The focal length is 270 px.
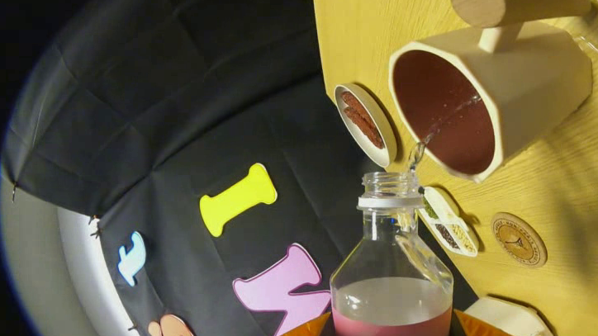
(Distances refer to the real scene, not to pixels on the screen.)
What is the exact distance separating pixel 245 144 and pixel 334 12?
0.654 meters

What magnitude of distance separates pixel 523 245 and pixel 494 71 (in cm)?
28.7

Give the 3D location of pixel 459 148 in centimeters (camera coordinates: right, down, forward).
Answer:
(9.2, -1.6, 13.9)

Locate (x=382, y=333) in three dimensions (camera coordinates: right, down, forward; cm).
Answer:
(2.9, 7.8, 8.9)

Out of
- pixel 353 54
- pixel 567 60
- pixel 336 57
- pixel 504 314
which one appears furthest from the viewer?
pixel 336 57

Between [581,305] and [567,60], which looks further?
[581,305]

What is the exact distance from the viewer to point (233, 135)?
1.027m

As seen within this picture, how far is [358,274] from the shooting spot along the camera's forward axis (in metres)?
0.108

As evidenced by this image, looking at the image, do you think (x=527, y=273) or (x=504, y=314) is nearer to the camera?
(x=527, y=273)

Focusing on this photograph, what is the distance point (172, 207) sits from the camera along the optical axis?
1007mm

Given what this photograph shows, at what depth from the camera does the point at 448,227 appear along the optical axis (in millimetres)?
402

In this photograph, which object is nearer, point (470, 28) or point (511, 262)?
point (470, 28)

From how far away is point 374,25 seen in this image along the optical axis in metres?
0.330

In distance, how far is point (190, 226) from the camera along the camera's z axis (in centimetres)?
93.7

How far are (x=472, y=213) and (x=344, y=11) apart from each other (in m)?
0.436

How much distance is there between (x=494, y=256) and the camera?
1.040 feet

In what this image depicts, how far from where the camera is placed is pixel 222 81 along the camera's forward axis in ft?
3.063

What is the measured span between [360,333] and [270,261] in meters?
0.728

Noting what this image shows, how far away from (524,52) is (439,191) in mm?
357

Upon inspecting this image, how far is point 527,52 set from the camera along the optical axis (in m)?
0.082

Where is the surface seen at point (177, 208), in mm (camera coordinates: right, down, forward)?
(-493, 154, 992)

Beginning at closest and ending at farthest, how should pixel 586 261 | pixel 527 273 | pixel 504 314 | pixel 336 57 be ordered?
pixel 586 261, pixel 527 273, pixel 504 314, pixel 336 57

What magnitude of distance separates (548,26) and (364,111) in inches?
16.55
